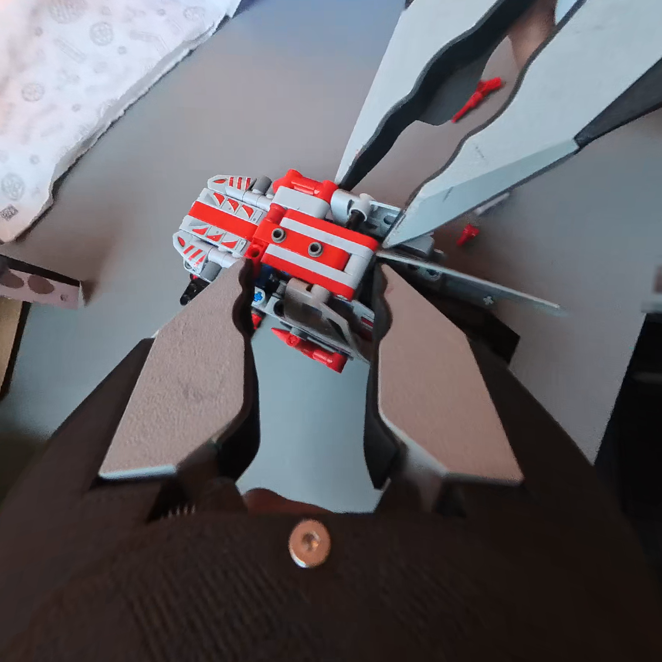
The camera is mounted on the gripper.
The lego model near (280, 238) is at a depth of 13.2 cm.
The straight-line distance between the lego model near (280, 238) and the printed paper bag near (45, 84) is 28.7 cm.
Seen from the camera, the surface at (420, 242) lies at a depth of 14.4 cm.
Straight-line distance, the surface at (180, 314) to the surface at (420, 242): 9.7 cm.
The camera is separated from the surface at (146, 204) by 24.3 cm.
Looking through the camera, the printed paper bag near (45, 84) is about 24.9 cm away.
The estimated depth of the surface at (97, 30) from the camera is 24.9 cm.
